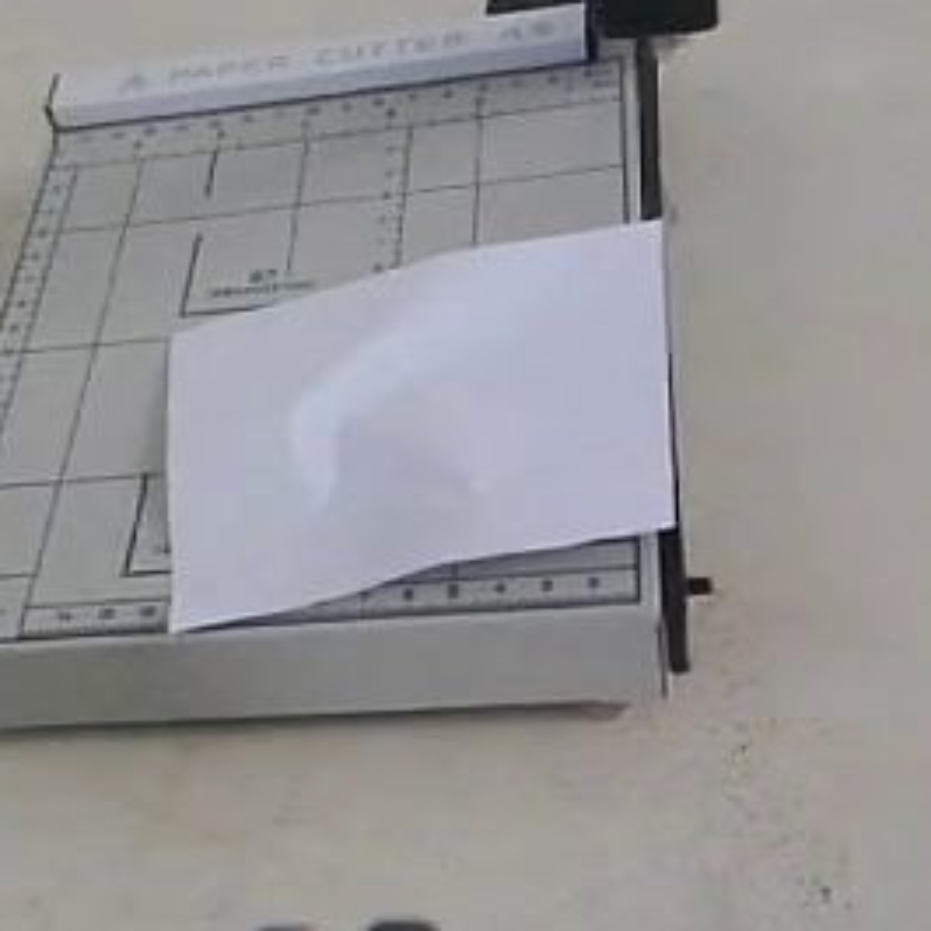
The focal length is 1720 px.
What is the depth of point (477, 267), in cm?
43.5
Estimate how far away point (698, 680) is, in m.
0.394
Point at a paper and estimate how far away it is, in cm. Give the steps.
Location: (463, 407)
Edges: (169, 476), (665, 367)
Apparent span = √((665 − 169)² + (476 − 367)²) = 508 px
True span ≈ 12.0 cm
Depth = focal length × true span / apparent span = 1720 × 12.0 / 508 = 40.6 cm
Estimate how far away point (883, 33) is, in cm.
53.7
